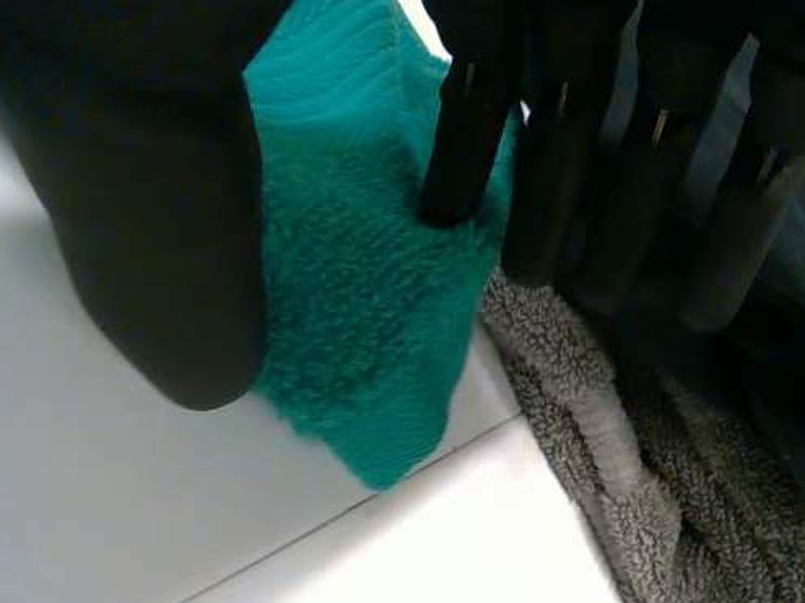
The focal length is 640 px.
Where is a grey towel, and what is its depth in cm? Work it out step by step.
Location: (711, 540)
Opposite edges: (580, 507), (738, 423)
Size in the image = √((738 − 580)² + (507 − 423)²) = 179 px
True size ≈ 5.7 cm
Distance from the camera = focal length × true size / size in the image = 640 × 5.7 / 179 = 20.4 cm
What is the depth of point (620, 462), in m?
0.199
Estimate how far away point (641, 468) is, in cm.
20.3
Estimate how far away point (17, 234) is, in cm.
10.6
